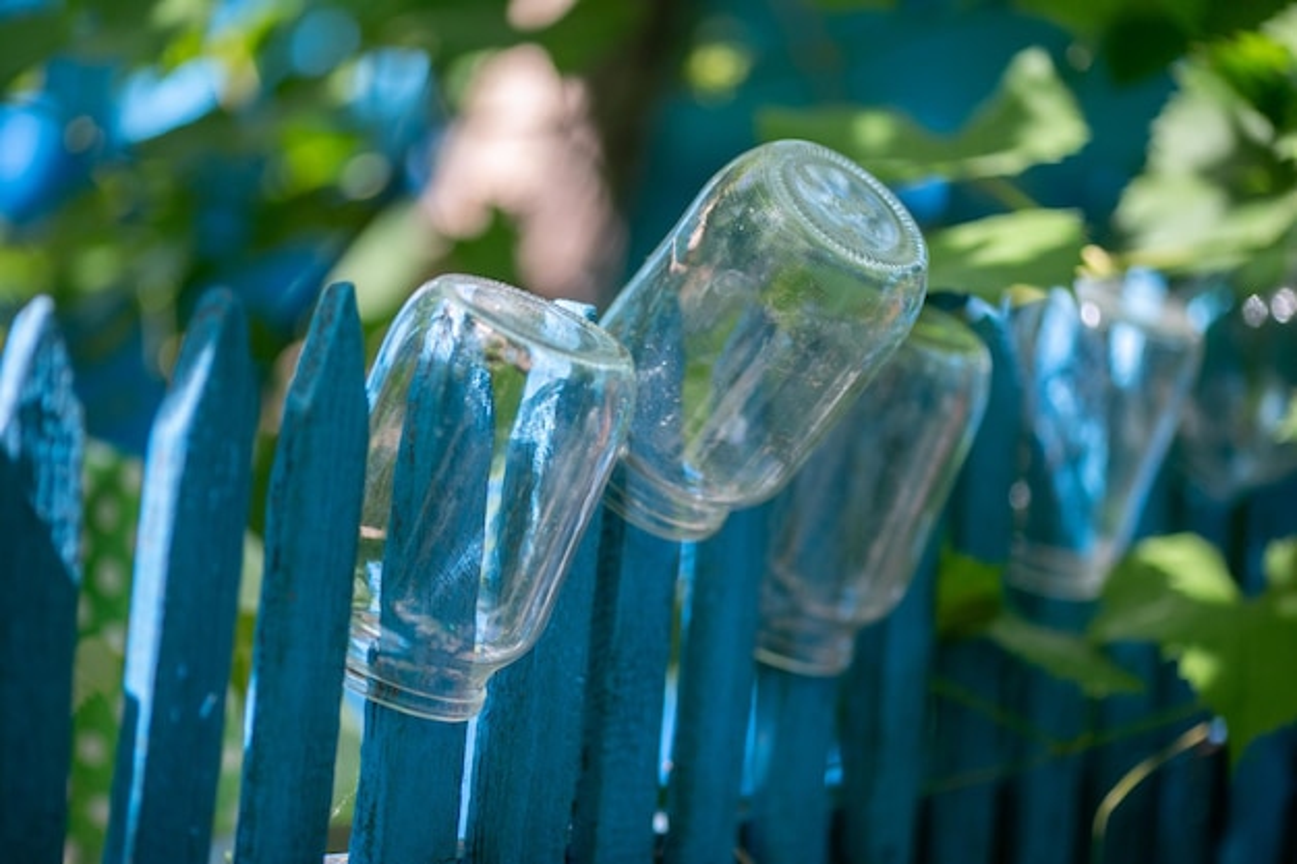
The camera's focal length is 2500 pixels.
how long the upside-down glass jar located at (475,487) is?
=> 14.9 cm
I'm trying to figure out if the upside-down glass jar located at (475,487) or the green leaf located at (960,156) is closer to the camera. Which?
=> the upside-down glass jar
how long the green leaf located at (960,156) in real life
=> 15.0 cm
